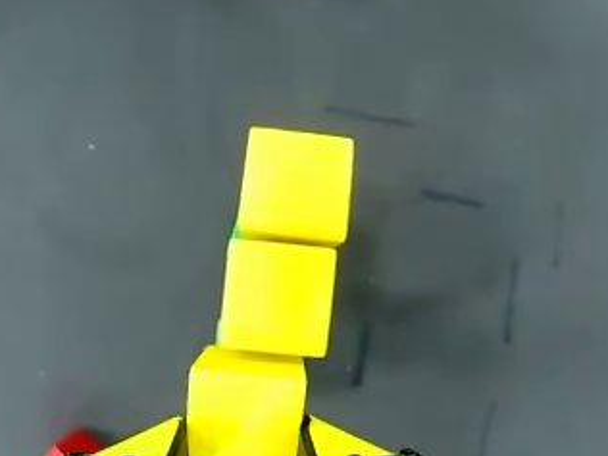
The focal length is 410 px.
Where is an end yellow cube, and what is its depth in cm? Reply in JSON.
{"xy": [247, 395], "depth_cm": 10.0}
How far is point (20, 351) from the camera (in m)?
0.204
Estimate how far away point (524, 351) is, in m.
0.190
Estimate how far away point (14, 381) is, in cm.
20.4
